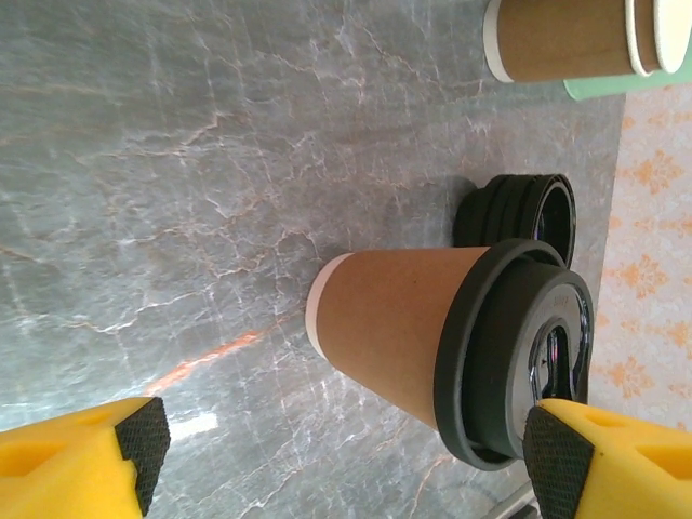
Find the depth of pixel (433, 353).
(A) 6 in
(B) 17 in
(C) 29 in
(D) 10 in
(A)
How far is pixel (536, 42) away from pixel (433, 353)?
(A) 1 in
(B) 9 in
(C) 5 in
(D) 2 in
(B)
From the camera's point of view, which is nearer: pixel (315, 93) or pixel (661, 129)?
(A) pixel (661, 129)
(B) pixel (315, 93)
(B)
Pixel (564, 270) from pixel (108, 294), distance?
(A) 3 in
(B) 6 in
(B)
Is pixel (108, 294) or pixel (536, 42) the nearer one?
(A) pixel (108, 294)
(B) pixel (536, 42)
(A)
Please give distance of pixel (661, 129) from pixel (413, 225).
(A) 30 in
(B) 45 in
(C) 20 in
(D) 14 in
(C)
